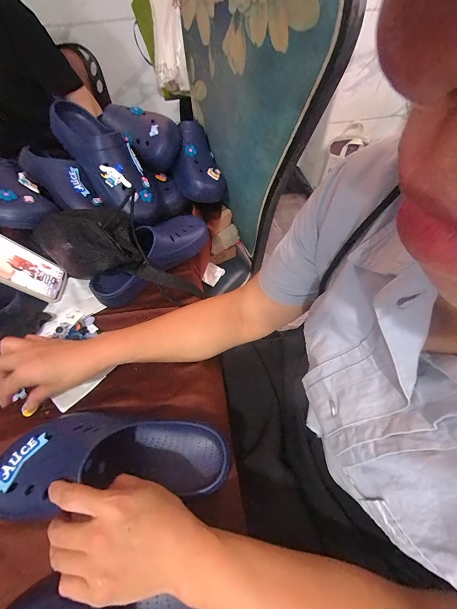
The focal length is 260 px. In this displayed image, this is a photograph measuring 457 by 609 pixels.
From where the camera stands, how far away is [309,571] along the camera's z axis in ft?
0.803

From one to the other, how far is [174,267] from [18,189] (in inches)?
11.87

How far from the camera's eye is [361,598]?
230mm

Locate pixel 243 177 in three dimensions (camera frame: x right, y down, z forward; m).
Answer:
(0.034, -0.287, 0.593)

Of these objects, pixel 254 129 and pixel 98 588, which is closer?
pixel 98 588

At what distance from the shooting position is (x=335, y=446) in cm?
25.3

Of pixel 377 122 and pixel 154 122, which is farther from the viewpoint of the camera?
pixel 377 122

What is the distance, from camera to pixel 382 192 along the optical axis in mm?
206

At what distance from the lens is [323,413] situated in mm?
264

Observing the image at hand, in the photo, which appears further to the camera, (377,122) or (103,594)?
(377,122)

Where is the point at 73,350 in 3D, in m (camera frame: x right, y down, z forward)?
(-0.211, 0.062, 0.356)

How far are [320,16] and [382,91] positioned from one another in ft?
4.697

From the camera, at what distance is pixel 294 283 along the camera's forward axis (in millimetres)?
328

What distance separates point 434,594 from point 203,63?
0.861 metres

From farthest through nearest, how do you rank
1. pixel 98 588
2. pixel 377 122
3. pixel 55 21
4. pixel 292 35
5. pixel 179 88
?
pixel 377 122
pixel 55 21
pixel 179 88
pixel 292 35
pixel 98 588

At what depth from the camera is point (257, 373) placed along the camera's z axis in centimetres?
46.5

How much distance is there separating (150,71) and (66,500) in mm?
1735

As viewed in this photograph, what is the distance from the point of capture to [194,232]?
541 mm

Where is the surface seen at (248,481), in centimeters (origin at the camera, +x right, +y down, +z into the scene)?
(2.8, 25.2, 37.2)

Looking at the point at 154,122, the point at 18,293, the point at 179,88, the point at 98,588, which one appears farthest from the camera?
the point at 179,88

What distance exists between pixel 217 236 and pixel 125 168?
279 millimetres

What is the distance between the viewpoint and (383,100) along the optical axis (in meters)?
1.393

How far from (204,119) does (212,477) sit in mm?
717
